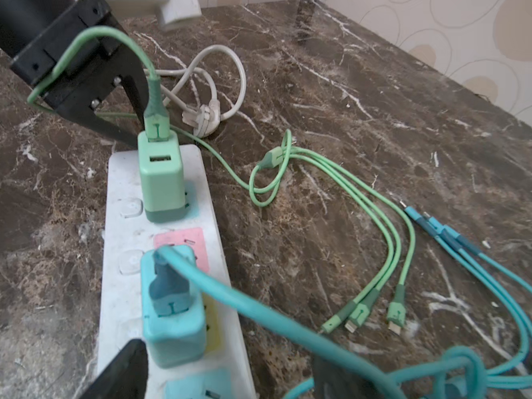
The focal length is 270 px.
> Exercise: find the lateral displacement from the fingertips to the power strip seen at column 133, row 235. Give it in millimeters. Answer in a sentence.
The horizontal offset in the image from the tool tip to the power strip seen at column 133, row 235 is 67 millimeters to the left.
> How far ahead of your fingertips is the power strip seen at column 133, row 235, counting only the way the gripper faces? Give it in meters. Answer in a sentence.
Counting only the direction the gripper points, the power strip seen at column 133, row 235 is ahead of the jaw tips by 0.091 meters.
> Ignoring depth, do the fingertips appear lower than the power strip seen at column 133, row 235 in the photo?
Yes.
